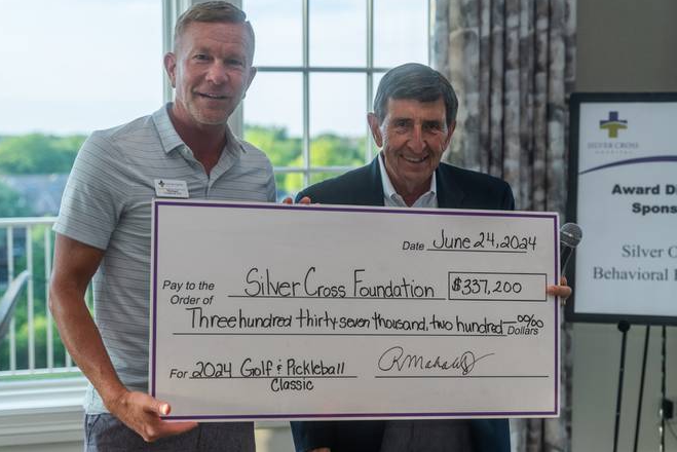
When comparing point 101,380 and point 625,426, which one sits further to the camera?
point 625,426

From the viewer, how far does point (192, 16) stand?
1.53 m

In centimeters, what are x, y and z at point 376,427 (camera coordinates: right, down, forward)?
(8, 40, 156)

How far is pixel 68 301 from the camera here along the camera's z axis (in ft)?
4.76

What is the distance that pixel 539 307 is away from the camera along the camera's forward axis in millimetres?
1559

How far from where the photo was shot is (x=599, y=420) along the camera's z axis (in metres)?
3.33

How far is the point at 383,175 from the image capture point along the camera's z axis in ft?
5.48

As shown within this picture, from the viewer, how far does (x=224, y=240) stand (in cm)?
146

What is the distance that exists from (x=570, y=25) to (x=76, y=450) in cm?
242

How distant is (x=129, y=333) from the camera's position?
4.97 feet

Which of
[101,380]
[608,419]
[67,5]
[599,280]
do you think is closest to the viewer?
[101,380]

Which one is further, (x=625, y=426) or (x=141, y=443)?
(x=625, y=426)

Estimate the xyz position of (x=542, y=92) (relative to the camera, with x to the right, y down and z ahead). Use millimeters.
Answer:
(769, -500, 2965)

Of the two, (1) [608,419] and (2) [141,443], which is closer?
(2) [141,443]

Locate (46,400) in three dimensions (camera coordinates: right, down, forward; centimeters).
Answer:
(-108, 64, 287)

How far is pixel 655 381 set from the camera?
337 cm

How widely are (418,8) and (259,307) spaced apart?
2.04 meters

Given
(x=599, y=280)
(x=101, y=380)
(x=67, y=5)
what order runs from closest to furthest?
(x=101, y=380) → (x=599, y=280) → (x=67, y=5)

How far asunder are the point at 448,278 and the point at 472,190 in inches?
8.9

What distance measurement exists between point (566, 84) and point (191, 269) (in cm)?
204

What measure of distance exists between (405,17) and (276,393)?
208cm

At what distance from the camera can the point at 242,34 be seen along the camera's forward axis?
5.07 feet

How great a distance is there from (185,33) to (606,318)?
1936 mm
